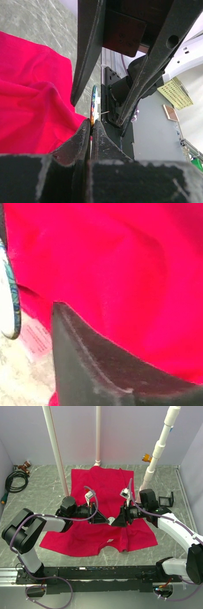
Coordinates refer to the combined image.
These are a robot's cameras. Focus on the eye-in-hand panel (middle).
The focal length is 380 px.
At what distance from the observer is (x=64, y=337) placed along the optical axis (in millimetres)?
114

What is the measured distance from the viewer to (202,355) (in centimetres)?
22.5

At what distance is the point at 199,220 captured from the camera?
263 millimetres

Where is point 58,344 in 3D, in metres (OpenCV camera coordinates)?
(-0.014, 0.013, 0.122)

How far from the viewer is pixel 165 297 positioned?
0.820ft

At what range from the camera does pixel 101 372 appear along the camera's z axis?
0.273ft

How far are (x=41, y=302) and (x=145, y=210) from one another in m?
0.100

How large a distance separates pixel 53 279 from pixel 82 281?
25mm

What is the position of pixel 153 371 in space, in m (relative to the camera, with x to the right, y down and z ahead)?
(0.010, 0.014, 0.087)

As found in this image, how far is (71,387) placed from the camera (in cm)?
10.1

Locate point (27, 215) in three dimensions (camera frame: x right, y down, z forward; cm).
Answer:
(-6.2, -7.4, 31.4)

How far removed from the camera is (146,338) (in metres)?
0.221

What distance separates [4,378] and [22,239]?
118mm

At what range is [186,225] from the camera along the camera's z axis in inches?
10.48

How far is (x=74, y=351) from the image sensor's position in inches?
3.81

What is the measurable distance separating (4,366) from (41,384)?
3.8 centimetres
